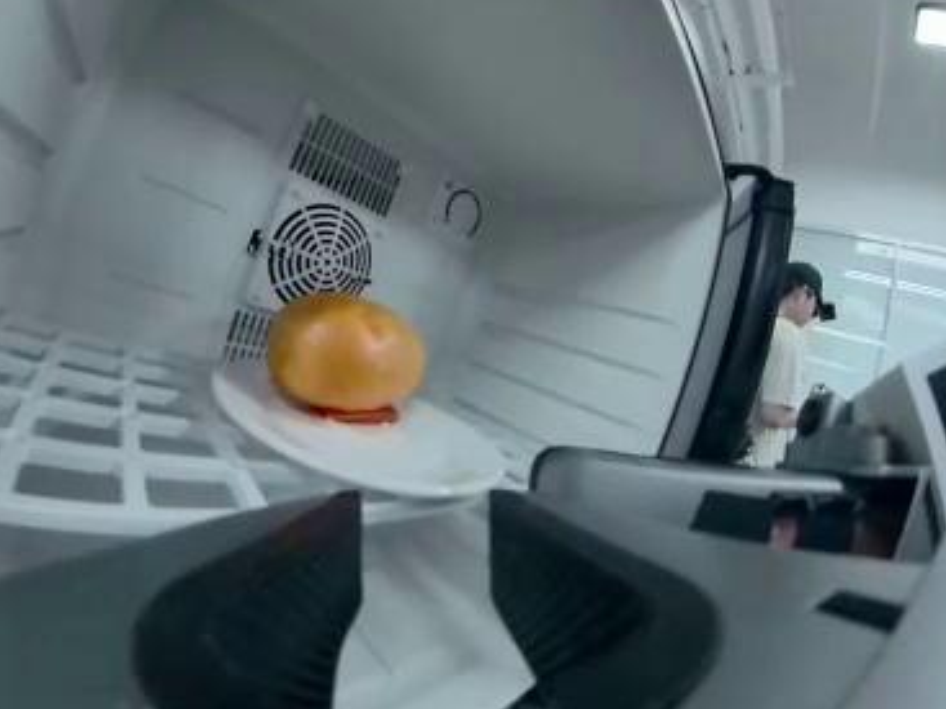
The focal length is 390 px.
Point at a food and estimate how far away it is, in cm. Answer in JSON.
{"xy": [338, 351], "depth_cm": 16.8}
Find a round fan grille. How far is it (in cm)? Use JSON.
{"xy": [320, 246], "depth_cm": 26.8}
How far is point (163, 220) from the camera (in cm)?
20.2
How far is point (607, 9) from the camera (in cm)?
14.0
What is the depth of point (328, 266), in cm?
27.5
